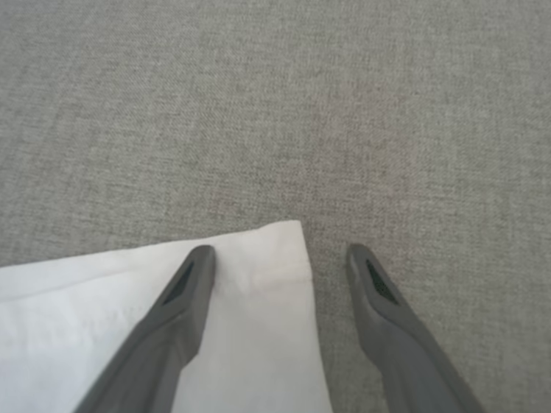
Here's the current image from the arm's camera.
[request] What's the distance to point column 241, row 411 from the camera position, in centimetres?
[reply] roughly 9.1 centimetres
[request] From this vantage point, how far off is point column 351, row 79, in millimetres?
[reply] roughly 122 millimetres
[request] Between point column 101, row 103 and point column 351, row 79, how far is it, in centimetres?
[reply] roughly 8.6 centimetres
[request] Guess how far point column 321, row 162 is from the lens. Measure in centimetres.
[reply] roughly 11.2 centimetres
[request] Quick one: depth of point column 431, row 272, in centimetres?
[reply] roughly 9.7 centimetres
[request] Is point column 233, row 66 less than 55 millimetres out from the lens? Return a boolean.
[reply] false
